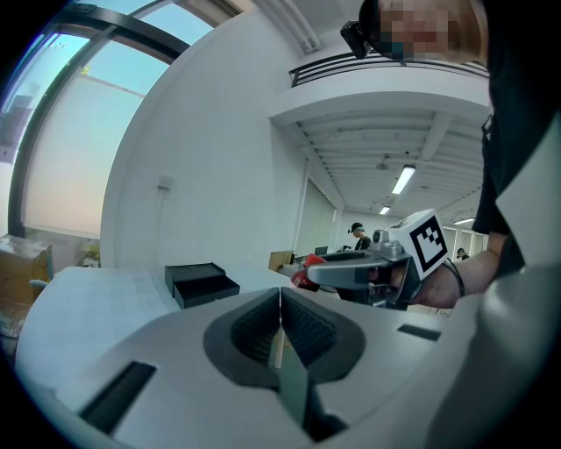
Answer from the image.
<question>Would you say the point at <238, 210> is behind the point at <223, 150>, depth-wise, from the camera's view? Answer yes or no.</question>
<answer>yes</answer>
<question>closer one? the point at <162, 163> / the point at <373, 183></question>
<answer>the point at <162, 163></answer>
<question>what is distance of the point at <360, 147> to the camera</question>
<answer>approximately 181 cm</answer>
